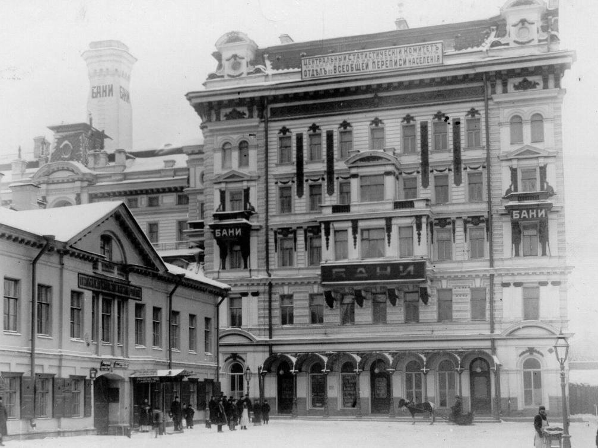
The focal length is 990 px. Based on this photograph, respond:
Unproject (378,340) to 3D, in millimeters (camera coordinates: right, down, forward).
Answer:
(4867, 7165, 60990)

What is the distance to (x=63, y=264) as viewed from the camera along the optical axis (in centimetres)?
3576

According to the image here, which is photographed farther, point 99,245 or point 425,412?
point 425,412

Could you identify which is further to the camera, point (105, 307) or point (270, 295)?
point (270, 295)

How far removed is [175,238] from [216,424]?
89.9 ft

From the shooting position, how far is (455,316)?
60037 mm

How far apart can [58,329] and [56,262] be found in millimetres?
2430

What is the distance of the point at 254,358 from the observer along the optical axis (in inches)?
2487

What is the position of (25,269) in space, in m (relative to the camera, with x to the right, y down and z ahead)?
(-9.26, 1.56, 33.53)

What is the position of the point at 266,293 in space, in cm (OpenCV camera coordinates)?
(-208, 448, 6376)

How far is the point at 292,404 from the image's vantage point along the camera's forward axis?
6222 cm

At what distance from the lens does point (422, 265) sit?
194 ft

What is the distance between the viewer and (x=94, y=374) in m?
37.6

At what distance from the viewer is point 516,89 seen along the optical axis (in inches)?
2370

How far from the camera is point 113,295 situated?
3977 centimetres

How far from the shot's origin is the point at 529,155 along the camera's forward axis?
59.5 m

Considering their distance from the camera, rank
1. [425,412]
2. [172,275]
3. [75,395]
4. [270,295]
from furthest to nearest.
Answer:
[270,295], [425,412], [172,275], [75,395]

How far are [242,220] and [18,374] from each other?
3175 cm

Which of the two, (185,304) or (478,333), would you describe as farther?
(478,333)

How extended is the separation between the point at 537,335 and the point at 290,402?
15.8 metres

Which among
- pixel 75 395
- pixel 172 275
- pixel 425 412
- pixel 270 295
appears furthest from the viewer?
pixel 270 295

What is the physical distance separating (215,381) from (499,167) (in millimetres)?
22336

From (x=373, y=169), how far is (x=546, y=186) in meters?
10.4
